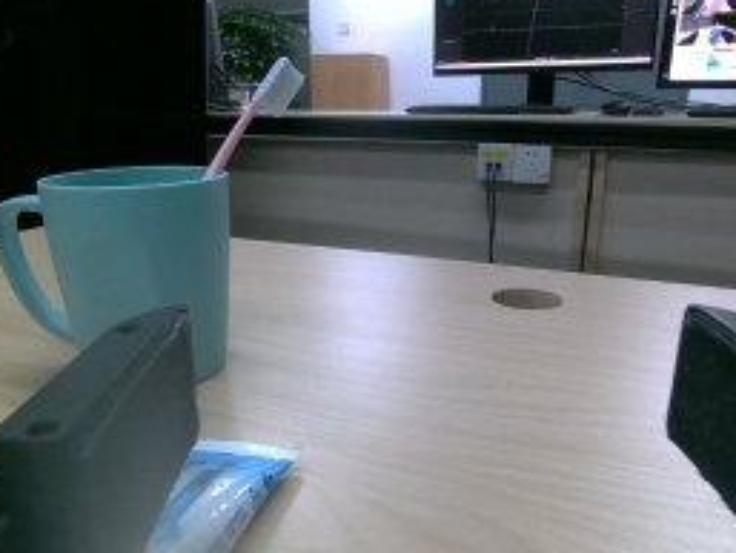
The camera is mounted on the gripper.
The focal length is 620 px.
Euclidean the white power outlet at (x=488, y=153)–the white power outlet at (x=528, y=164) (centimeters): 9.5
